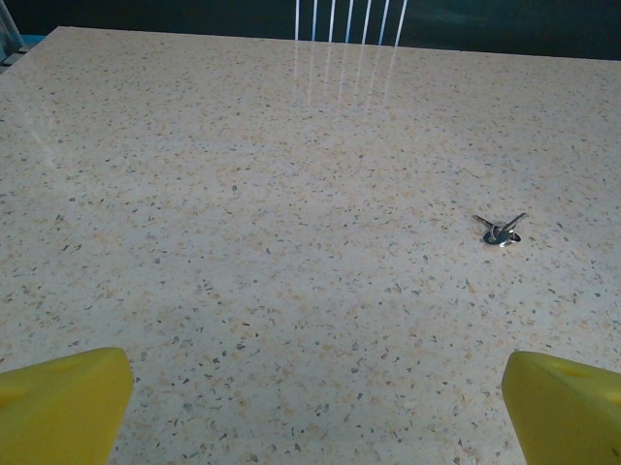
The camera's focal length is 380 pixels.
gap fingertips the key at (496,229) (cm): 18
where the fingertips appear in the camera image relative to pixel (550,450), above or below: above
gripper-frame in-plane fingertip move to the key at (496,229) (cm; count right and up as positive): [11, -3]
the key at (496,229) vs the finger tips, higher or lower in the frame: higher
